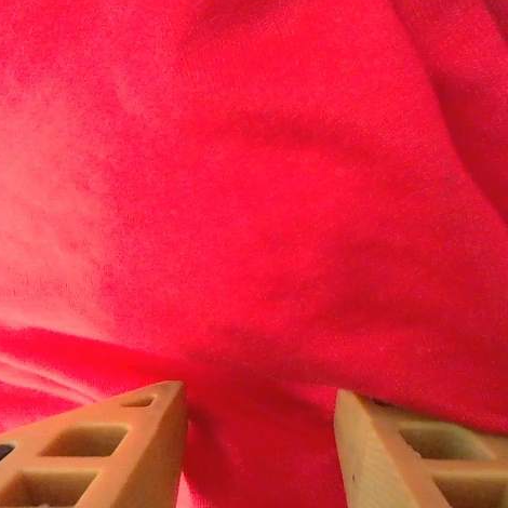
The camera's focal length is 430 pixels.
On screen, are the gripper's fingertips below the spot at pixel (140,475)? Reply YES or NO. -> NO
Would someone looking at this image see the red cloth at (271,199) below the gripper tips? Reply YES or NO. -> NO
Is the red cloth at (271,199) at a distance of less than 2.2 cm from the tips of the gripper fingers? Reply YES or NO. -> NO
